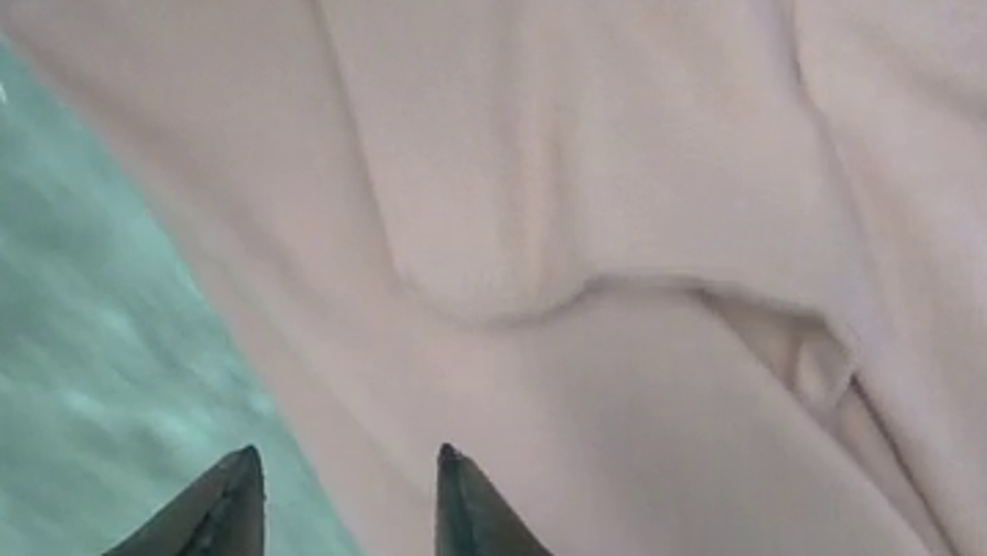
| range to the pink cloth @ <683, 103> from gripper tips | 0.131 m |
